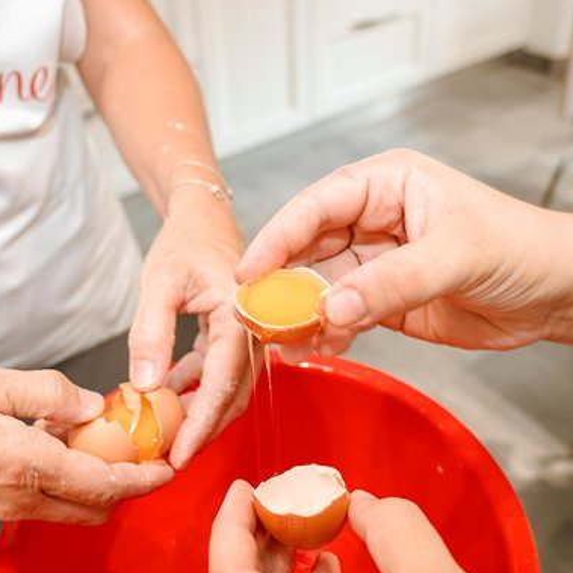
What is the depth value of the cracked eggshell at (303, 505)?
Around 450 mm.

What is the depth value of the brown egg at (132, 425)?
Around 482 mm.

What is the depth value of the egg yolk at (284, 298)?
Around 465 mm.

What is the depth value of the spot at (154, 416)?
Around 487 mm.

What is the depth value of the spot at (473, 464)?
Around 436 mm.

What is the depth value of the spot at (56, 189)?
Around 596 mm.

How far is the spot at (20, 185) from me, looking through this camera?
That's 565 mm.

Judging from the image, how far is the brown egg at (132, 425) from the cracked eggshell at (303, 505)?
I get 89 mm.

